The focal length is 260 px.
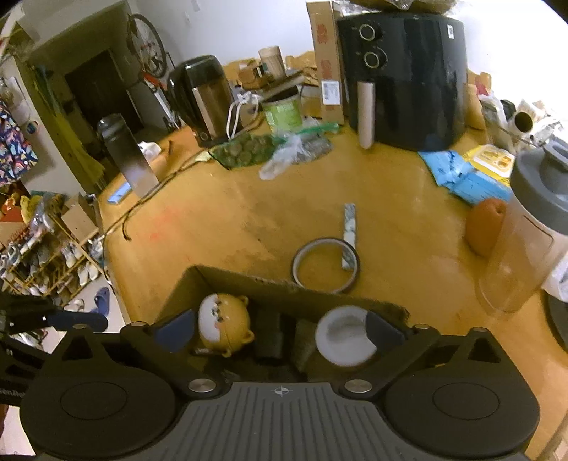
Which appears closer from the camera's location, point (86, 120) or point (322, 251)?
point (322, 251)

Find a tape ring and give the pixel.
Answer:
[327, 264]

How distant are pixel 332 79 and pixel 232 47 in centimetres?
110.3

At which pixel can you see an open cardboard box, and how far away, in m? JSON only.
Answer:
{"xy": [227, 280], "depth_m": 0.286}

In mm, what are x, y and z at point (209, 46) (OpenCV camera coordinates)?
(-454, -1294, 1323)

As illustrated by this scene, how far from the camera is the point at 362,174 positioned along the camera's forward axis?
1.486 feet

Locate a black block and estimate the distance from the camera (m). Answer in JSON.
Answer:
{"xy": [270, 337], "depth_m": 0.243}

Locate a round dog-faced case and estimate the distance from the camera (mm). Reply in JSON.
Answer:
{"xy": [227, 326], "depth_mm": 246}

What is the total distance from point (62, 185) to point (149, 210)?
164.5 centimetres

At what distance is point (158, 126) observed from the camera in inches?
141.48

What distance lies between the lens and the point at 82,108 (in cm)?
314.1

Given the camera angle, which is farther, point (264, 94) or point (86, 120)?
point (86, 120)

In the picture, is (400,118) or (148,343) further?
(400,118)

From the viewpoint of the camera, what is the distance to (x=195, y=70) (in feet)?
1.845

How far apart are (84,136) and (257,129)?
4375 mm

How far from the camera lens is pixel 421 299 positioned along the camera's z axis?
0.272 metres

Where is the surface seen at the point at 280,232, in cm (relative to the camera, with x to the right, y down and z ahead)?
(0.1, -2.1, 40.4)

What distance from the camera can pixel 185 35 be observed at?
4.543ft

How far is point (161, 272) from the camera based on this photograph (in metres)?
0.412

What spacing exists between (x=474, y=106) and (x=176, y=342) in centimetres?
70.8

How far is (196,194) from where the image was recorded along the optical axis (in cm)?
55.1

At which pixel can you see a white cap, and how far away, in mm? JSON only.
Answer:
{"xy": [346, 340], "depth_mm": 206}
